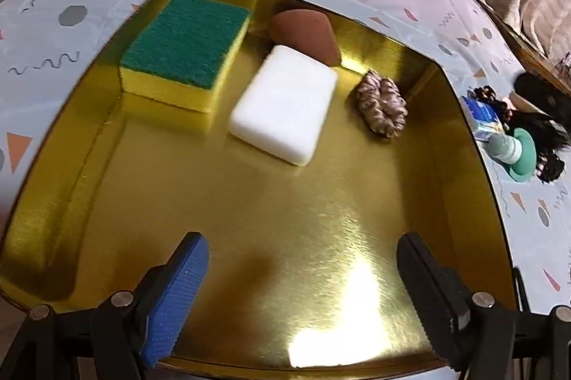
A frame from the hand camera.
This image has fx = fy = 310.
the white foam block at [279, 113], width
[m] about 0.058 meters
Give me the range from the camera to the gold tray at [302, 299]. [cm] about 16.3 centimeters
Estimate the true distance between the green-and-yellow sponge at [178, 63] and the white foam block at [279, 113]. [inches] about 3.0 inches
